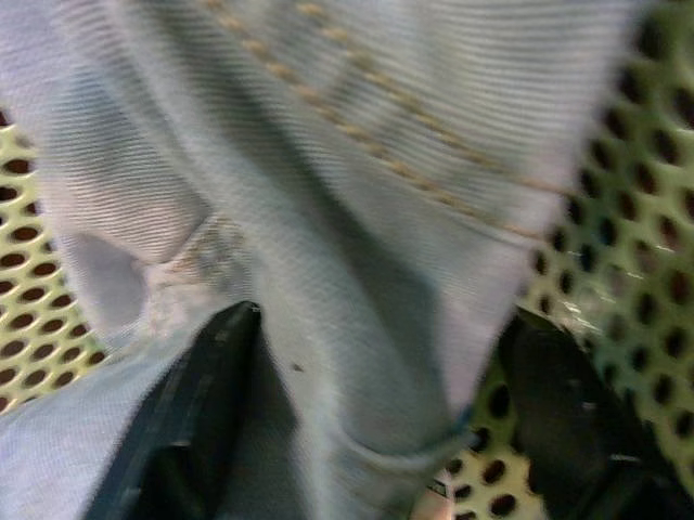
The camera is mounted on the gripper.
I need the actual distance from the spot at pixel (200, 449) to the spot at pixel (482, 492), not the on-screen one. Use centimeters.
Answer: 5.2 centimeters
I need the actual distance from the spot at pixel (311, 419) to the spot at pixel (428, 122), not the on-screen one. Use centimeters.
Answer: 5.9 centimeters
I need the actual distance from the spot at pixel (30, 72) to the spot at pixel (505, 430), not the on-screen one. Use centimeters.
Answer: 10.8 centimeters
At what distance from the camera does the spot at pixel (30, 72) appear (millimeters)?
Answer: 78 millimeters
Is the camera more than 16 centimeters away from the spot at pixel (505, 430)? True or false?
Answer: False
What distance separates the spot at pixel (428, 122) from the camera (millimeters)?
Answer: 66 millimeters
